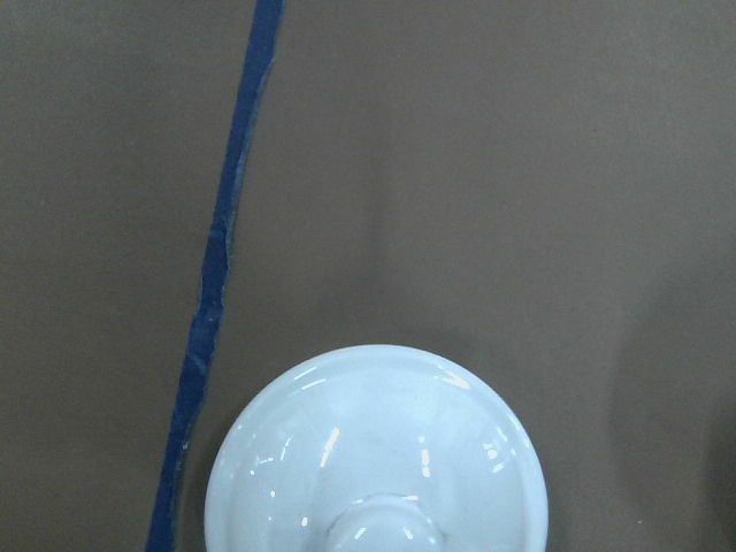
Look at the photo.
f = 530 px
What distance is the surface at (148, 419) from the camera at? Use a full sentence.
The surface at (148, 419) appears at a camera distance of 0.177 m.
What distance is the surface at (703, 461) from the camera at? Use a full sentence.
The surface at (703, 461) appears at a camera distance of 0.185 m.
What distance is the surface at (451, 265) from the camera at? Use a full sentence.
The surface at (451, 265) appears at a camera distance of 0.183 m.
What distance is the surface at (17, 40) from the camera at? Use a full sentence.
The surface at (17, 40) appears at a camera distance of 0.180 m.
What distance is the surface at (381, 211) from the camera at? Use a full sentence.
The surface at (381, 211) appears at a camera distance of 0.182 m.
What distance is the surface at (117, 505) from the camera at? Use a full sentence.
The surface at (117, 505) appears at a camera distance of 0.175 m.
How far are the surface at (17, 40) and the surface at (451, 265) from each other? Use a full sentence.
A string stretched from the surface at (17, 40) to the surface at (451, 265) would measure 0.165 m.
